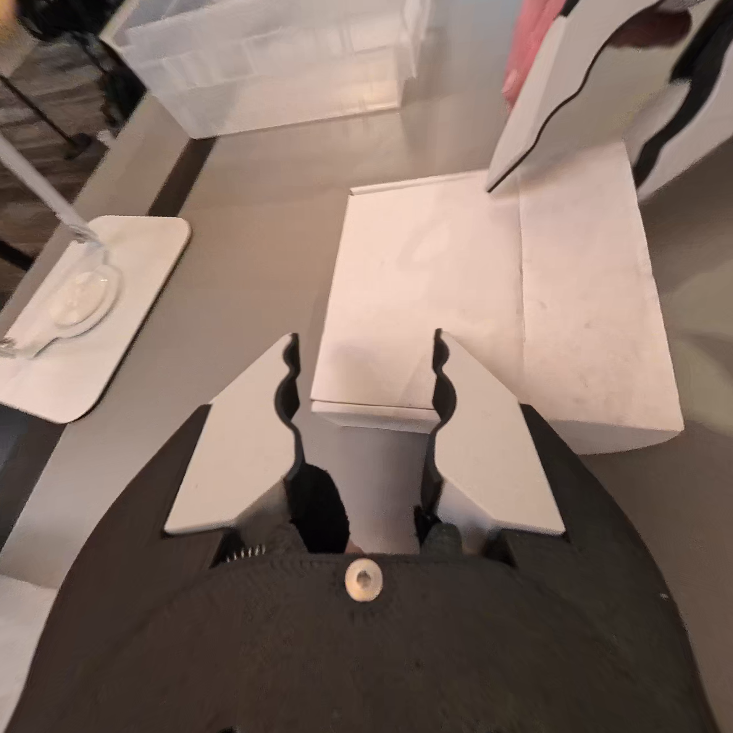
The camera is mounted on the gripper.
(1) Which is closest to the camera between the spot at (616, 352) and the spot at (226, 528)?
Solution: spot at (226, 528)
(2) How far is the spot at (324, 542) from where the picture was taken in mm?
Solution: 182
(3) Where along the depth axis is the spot at (717, 664), counting from the camera in mm?
Solution: 132
(4) What's the camera's distance to the spot at (225, 119) in mm?
Solution: 357
(5) Of the two, the spot at (669, 264) and the spot at (686, 84), which one is farther back?
Solution: spot at (669, 264)
(6) Give me the direct distance from the spot at (616, 352) to the spot at (717, 664). I need it in mm.
Solution: 142
